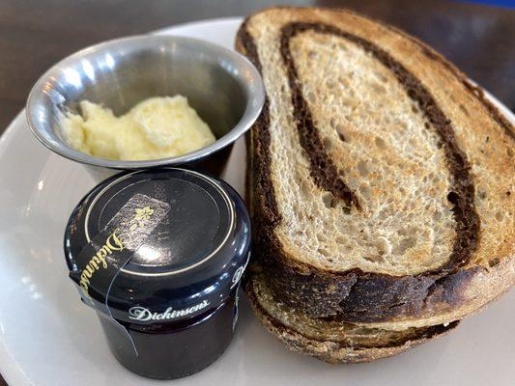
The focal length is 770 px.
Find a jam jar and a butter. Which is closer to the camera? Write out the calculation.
Jam jar: at (161, 266), depth ≈ 16.7 cm
Butter: at (138, 130), depth ≈ 21.4 cm
Compare the depths: 16.7 < 21.4
Answer: jam jar
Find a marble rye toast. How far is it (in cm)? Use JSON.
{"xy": [375, 176], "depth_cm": 21.2}
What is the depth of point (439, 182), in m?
0.212
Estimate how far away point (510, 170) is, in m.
0.217
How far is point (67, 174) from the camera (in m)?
0.229
